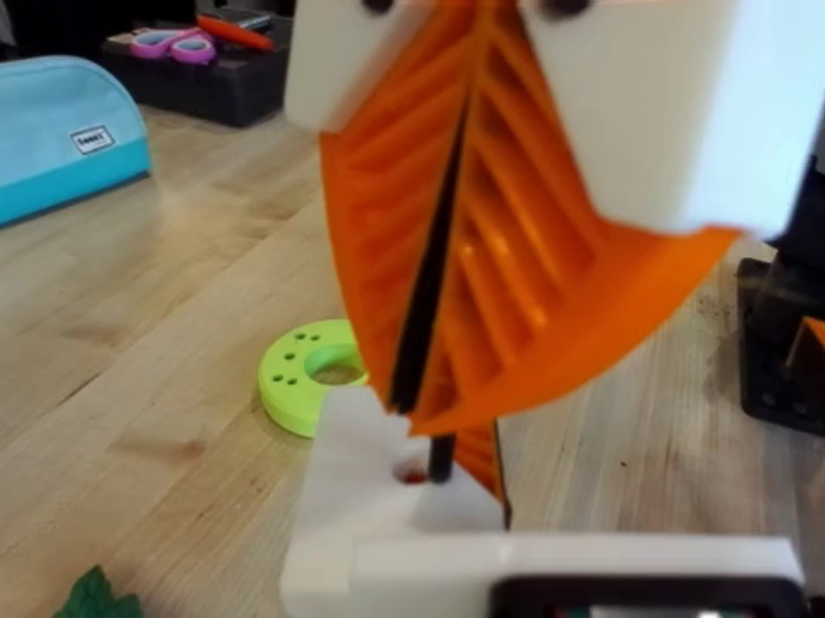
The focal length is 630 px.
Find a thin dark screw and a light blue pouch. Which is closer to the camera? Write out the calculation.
Thin dark screw: pixel (439, 459), depth: about 10.4 cm
Light blue pouch: pixel (30, 138), depth: about 47.8 cm
Compare the depths: 10.4 < 47.8
Answer: thin dark screw
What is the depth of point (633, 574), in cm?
7.3
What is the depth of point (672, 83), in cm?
6.1
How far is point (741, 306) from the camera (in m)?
0.521
